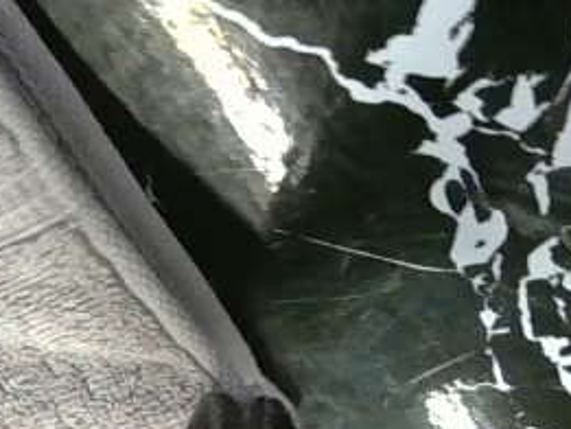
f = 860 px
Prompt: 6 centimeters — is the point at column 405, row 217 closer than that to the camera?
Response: no

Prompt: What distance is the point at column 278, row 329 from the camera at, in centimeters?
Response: 16.2

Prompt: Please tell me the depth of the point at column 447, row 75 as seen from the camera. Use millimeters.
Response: 131

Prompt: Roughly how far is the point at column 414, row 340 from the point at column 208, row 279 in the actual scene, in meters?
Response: 0.040

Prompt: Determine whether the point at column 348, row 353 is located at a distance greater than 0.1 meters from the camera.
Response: yes

